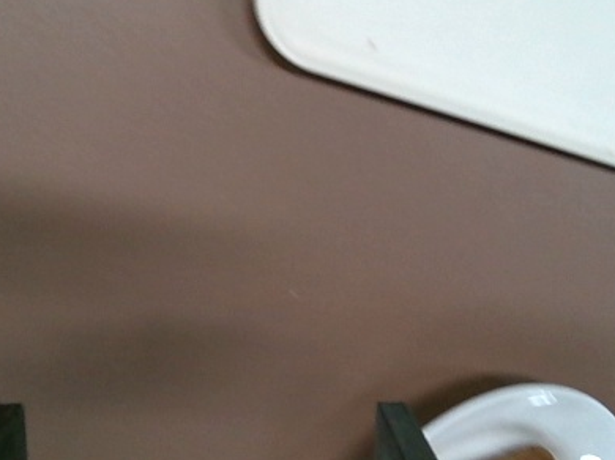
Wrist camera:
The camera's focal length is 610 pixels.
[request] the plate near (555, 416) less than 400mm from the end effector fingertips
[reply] yep
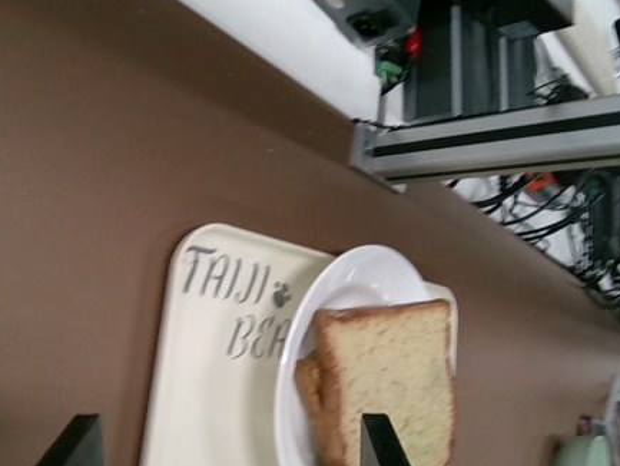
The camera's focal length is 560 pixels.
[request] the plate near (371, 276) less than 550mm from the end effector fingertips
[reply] yep
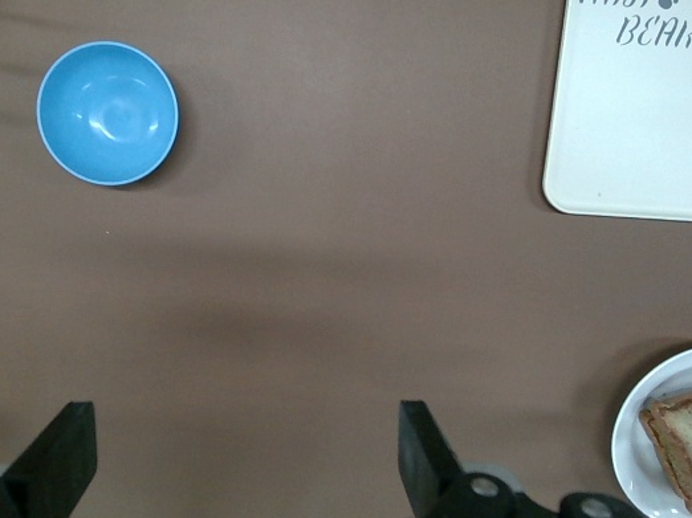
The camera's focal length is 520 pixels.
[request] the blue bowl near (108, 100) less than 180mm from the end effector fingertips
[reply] nope
